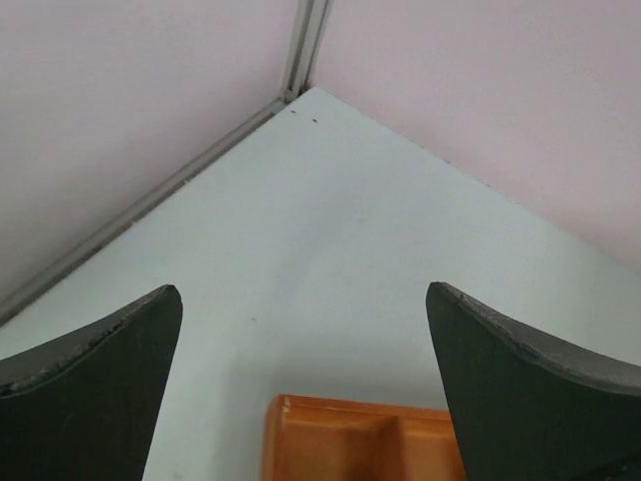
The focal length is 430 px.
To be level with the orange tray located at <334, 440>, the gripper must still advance 0.008 m.
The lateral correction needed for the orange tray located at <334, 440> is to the right.
